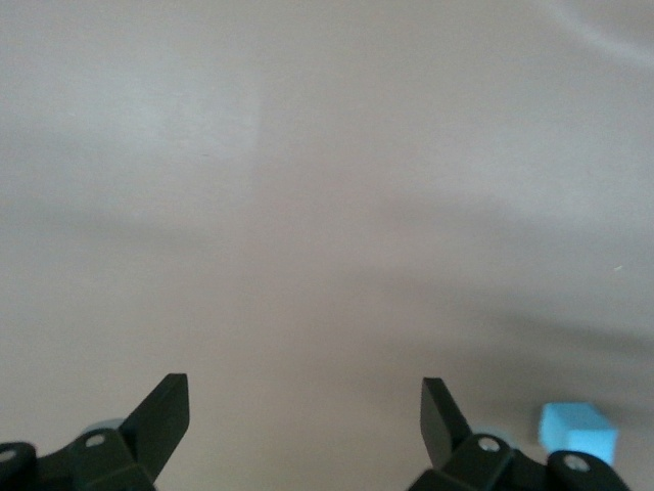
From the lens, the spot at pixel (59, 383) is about 0.542 m away.
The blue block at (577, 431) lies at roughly 0.503 m from the camera.
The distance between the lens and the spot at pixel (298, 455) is 0.564 m.
